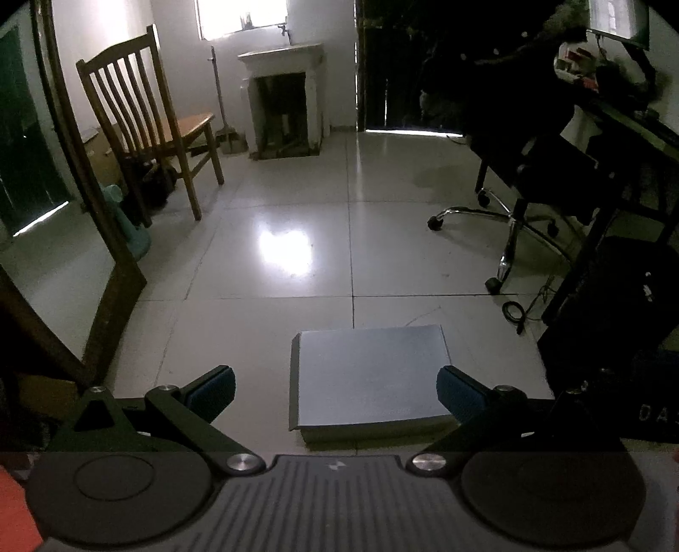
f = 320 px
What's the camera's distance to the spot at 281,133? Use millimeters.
around 1936 millimeters
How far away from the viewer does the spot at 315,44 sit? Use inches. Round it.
around 57 inches
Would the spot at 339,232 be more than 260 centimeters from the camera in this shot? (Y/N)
N
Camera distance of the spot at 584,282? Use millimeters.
around 597 millimeters
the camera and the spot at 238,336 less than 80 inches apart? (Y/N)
Y
